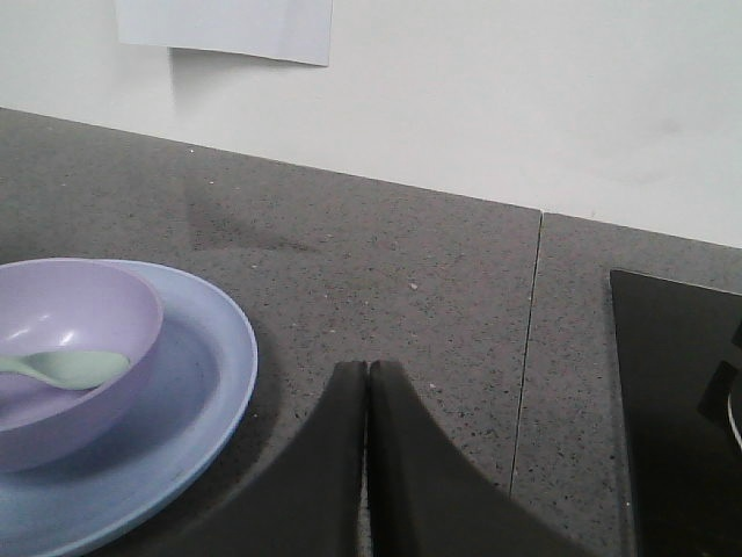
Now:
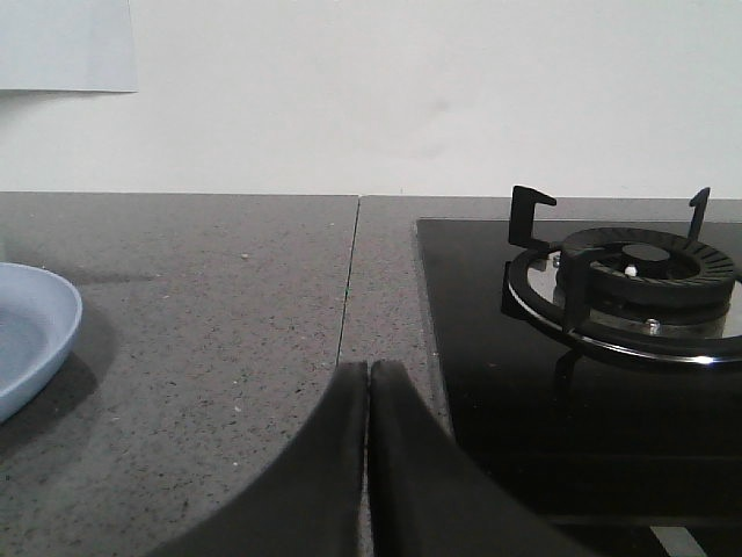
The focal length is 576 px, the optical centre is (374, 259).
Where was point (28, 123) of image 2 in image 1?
[218, 82]
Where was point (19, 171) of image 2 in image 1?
[203, 127]
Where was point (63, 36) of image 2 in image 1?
[263, 1]
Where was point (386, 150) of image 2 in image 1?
[586, 166]
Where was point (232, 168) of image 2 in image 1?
[408, 158]
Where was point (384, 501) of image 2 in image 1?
on the gripper
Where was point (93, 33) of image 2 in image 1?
[293, 0]
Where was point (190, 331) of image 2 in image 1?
hidden
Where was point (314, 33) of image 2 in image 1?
[532, 23]
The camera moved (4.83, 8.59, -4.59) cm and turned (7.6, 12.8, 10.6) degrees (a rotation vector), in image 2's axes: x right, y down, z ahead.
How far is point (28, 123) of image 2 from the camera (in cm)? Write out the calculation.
In image 1: (218, 82)
Lens distortion: small
Without the rotation = (218, 82) rotated by (-7.6, -12.8, -10.6) degrees = (50, 196)
Parallax in y = 196 - 123 = 73 px
Pixels from centre = 196 - 259 = -63 px
Depth = (focal length × move down - pixels from centre × move ahead) / parallax = (576 × 8.59 - (-63) × (-4.59)) / 73 = (4947.84 - 289.17) / 73 = 4658.67 / 73 = 63.8 cm
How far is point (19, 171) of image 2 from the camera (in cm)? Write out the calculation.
In image 1: (203, 127)
Lens distortion: small
Without the rotation = (203, 127) rotated by (-7.6, -12.8, -10.6) degrees = (39, 245)
Parallax in y = 245 - 171 = 74 px
Pixels from centre = 245 - 259 = -14 px
Depth = (focal length × move down - pixels from centre × move ahead) / parallax = (576 × 8.59 - (-14) × (-4.59)) / 74 = (4947.84 - 64.26) / 74 = 4883.58 / 74 = 66.0 cm
